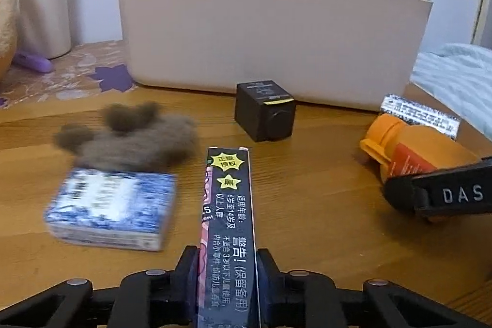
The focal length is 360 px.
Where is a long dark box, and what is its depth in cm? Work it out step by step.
Pixel: (228, 221)
Edge pixels: (199, 252), (255, 252)
Span in pixels = 255 - 199 = 56 px
Real span ~ 2.2 cm
Distance from the camera = focal length * real span / span in pixels = 360 * 2.2 / 56 = 14.1 cm
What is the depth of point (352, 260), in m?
0.18
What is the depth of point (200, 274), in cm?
13.2
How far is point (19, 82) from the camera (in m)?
0.35
